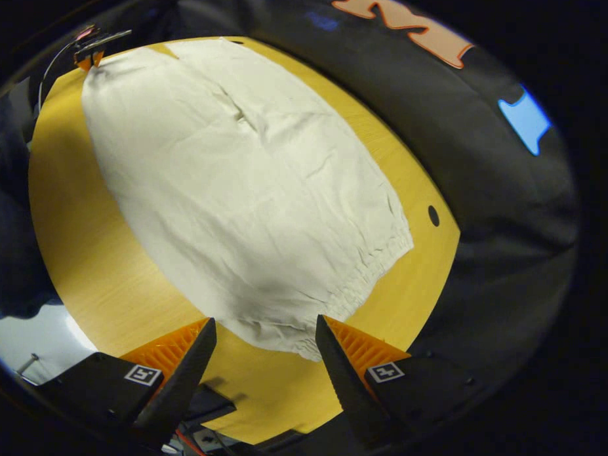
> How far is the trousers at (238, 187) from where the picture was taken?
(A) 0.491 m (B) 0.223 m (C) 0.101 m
(B) 0.223 m
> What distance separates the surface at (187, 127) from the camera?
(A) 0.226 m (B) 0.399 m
(A) 0.226 m
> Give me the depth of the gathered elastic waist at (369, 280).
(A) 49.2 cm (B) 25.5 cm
(B) 25.5 cm
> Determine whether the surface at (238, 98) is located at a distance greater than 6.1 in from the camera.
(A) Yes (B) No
(A) Yes
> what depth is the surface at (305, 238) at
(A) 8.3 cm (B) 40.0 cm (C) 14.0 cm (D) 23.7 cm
(D) 23.7 cm
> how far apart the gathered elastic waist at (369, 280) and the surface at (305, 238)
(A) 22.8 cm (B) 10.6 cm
(B) 10.6 cm
